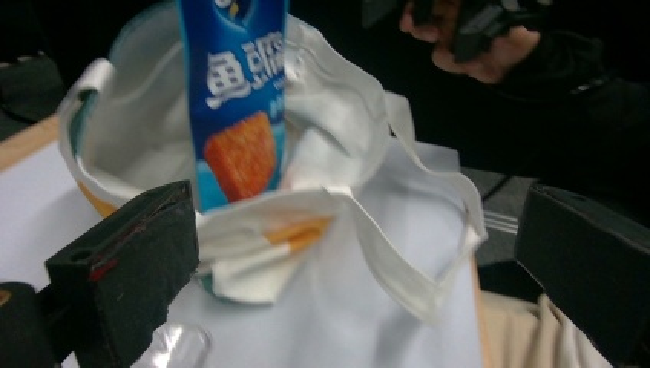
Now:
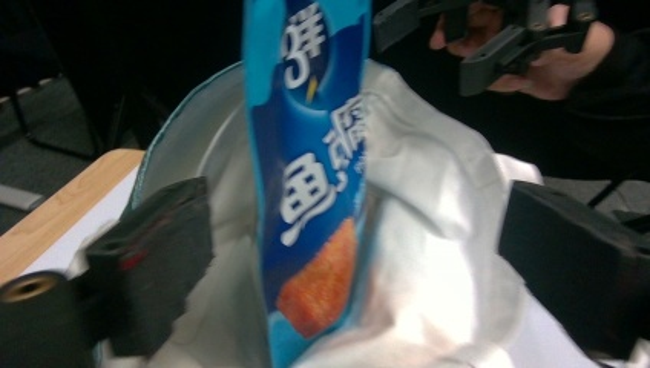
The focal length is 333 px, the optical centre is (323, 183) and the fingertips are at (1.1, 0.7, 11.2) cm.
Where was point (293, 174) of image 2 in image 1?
[217, 63]
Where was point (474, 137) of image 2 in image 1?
[373, 81]
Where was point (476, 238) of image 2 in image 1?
[370, 157]
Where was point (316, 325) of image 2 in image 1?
[237, 193]
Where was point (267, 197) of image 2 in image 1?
[192, 65]
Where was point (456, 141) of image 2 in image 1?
[362, 86]
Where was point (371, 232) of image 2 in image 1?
[294, 148]
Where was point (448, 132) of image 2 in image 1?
[357, 80]
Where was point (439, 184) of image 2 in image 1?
[348, 117]
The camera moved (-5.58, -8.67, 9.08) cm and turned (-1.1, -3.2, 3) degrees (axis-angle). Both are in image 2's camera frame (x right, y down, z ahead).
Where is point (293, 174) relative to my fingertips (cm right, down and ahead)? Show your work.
Match in image 1: (217, 63)
Lens distortion: small
With the camera's turn undone = (217, 63) rotated by (1.1, 3.2, -3) degrees = (230, 63)
Disparity in y = 63 - 174 = -111 px
Pixels from centre = 63 - 183 = -120 px
Depth = (focal length * move down - pixels from centre * move ahead) / disparity = (333 * (-8.67) - (-120) * 9.08) / (-111) = (-2887.11 - (-1089.6)) / (-111) = -1797.51 / (-111) = 16.2 cm
Right of the camera = (x - centre x) * depth / focal length = (293 - 323) * 16.2 / 333 = -1.5 cm
Down from the camera = (y - centre y) * depth / focal length = (174 - 183) * 16.2 / 333 = -0.4 cm
From the fingertips = (right, down, depth) - fingertips = (-1.5, -0.4, 16.2) - (1.1, 0.7, 11.2) = (-2.6, -1.1, 5.0) cm
Is that point where the fingertips would close? no
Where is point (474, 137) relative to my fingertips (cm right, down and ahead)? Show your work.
Match in image 1: (373, 81)
Lens distortion: small
With the camera's turn undone = (373, 81) rotated by (1.1, 3.2, -3) degrees = (387, 70)
Disparity in x = 387 - 474 = -87 px
Pixels from centre = 387 - 323 = 64 px
Depth = (focal length * move right - pixels from centre * move ahead) / disparity = (333 * (-5.58) - 64 * 9.08) / (-87) = (-1858.14 - 581.12) / (-87) = -2439.26 / (-87) = 28.0 cm
Right of the camera = (x - centre x) * depth / focal length = (474 - 323) * 28.0 / 333 = 12.7 cm
Down from the camera = (y - centre y) * depth / focal length = (137 - 183) * 28.0 / 333 = -3.9 cm
From the fingertips = (right, down, depth) - fingertips = (12.7, -3.9, 28.0) - (1.1, 0.7, 11.2) = (11.6, -4.6, 16.8) cm
Is that point where the fingertips would close? no
